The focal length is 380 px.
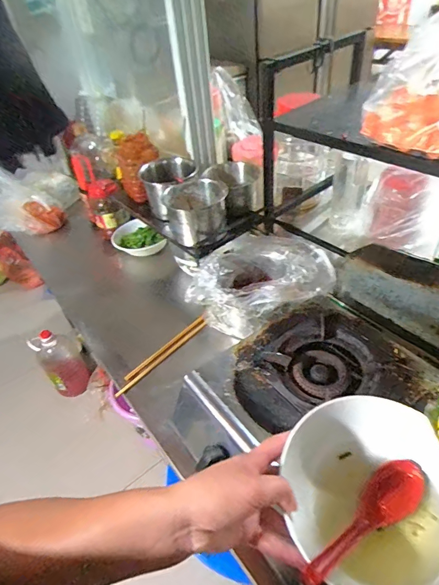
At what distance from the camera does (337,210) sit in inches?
41.78

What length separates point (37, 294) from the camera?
2.165 m

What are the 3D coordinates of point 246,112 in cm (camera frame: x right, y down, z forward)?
(10.2, -68.2, 142.4)

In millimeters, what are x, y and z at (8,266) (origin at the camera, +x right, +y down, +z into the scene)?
(-1266, -155, 2252)

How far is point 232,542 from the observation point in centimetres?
32.0

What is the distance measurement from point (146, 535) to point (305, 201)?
0.989 m

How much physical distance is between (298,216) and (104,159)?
612 millimetres

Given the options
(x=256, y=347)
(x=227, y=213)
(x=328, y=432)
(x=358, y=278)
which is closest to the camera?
(x=328, y=432)

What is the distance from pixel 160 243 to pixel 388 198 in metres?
0.566

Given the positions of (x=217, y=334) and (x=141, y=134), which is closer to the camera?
(x=217, y=334)

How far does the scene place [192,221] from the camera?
0.765 metres

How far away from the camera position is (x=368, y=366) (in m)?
0.573

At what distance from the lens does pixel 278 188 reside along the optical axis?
1132 millimetres

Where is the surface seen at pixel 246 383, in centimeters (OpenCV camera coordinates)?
(4.0, 13.6, 56.2)

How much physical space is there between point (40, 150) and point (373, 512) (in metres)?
2.109

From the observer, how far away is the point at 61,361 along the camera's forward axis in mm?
1577

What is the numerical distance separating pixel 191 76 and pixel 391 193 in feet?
1.719

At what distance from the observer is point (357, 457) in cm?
39.3

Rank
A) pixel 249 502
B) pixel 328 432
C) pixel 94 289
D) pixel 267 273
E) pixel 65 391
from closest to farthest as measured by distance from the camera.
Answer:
pixel 249 502 < pixel 328 432 < pixel 267 273 < pixel 94 289 < pixel 65 391

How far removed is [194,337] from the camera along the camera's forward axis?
0.798m

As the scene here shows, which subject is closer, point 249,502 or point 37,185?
point 249,502

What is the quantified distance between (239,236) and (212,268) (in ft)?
0.407

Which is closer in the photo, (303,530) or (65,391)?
(303,530)
